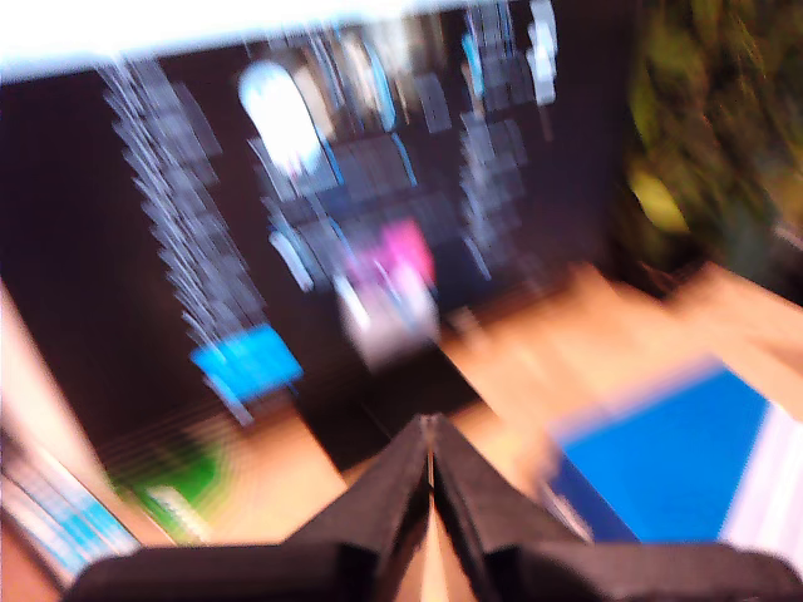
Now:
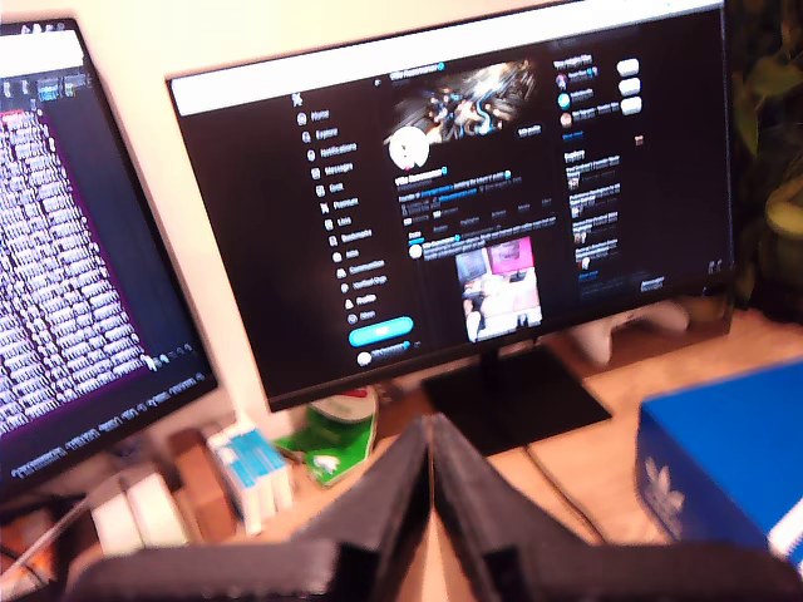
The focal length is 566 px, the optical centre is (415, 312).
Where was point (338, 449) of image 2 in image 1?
hidden
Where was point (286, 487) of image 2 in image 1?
out of view
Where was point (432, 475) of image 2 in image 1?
on the gripper
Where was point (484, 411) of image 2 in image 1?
hidden
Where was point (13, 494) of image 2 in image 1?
out of view
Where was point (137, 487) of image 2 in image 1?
out of view
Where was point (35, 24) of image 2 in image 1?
out of view
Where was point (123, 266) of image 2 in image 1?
out of view
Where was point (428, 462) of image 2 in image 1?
on the gripper
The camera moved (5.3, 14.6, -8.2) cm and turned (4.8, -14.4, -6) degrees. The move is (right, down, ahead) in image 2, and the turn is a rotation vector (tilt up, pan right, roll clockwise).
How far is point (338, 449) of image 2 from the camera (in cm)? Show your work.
Same point in image 1: hidden, so can't triangulate
Depth: about 65.9 cm
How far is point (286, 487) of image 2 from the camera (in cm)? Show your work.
Same point in image 1: out of view, so can't triangulate
Depth: about 58.7 cm
